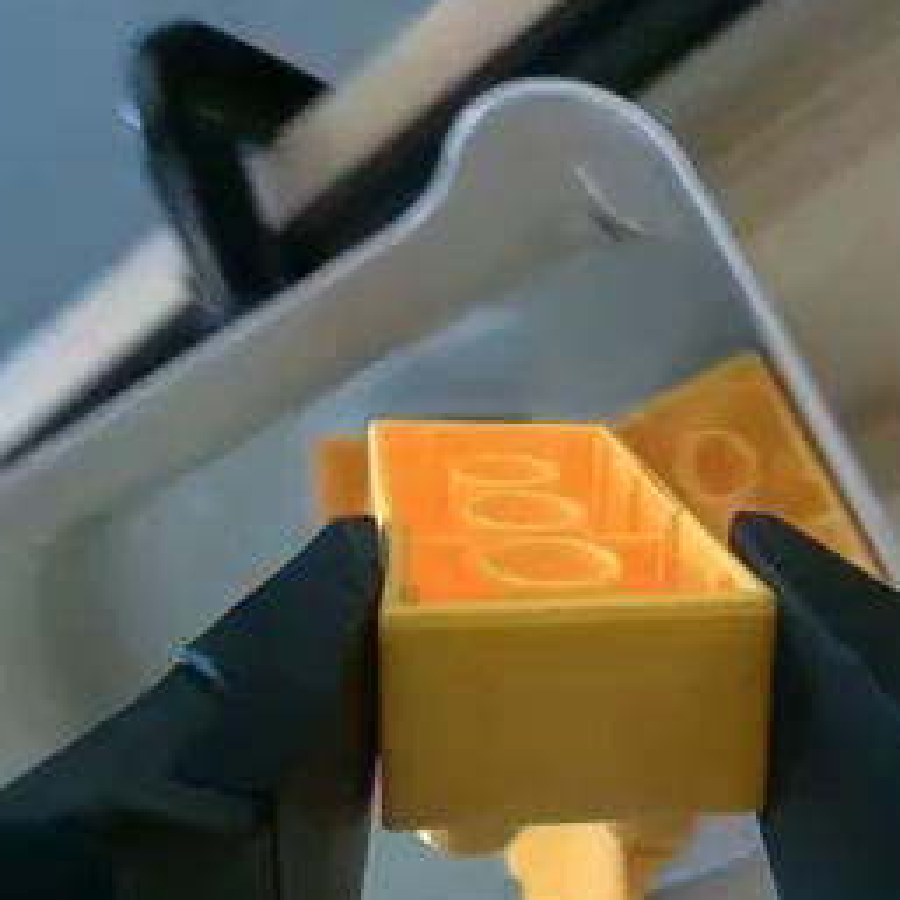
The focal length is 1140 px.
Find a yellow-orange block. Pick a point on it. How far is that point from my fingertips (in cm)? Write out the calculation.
Where the fingertips would meet: pixel (562, 580), depth ~ 11.0 cm
Yellow-orange block: pixel (576, 618), depth ~ 8.6 cm
Forward = object depth - fingertip depth = 8.6 - 11.0 = -2.4 cm
Right of the fingertips ~ -0.1 cm
Down from the fingertips ~ -0.1 cm
Distance = sqrt(forward**2 + right**2 + down**2) = sqrt((-2.4)**2 + (-0.1)**2 + (-0.1)**2) = 2.4 cm
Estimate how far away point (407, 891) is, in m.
0.25
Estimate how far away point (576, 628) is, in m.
0.09
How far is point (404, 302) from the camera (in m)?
0.23
